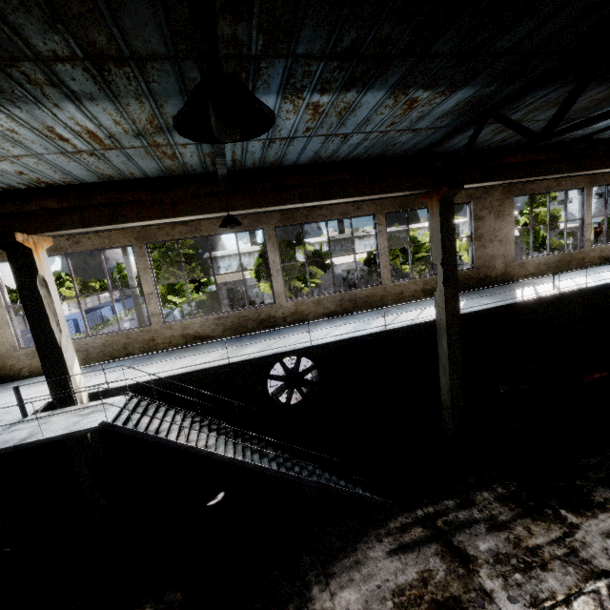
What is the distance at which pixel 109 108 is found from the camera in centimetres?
532

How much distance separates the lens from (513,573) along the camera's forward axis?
595 centimetres

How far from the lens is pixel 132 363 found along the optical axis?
366 inches

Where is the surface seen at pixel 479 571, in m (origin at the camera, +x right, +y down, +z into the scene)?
(3.48, 5.30, 6.06)

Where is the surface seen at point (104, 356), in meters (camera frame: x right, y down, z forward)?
(-6.37, 1.65, 9.68)

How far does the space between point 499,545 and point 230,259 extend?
50.4m

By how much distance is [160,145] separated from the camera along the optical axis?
712 cm

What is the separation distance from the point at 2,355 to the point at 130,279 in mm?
5406

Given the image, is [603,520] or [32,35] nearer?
[32,35]

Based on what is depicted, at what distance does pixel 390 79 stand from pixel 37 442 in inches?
367

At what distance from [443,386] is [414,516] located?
146 inches

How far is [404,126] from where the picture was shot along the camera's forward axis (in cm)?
821

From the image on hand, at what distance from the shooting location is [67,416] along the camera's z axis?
20.7ft

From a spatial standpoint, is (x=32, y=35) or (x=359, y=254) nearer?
(x=32, y=35)

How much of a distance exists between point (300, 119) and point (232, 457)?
755 cm

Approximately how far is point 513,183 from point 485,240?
2.45 m

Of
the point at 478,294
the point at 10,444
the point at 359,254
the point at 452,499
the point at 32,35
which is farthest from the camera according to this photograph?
the point at 359,254

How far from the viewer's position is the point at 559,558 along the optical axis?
6094 mm

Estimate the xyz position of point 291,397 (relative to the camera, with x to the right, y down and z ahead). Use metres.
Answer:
(-0.51, 3.44, 11.30)

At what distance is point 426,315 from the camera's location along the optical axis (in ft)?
32.4

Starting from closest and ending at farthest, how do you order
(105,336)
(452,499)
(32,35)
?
(32,35), (452,499), (105,336)

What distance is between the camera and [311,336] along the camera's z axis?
9398mm
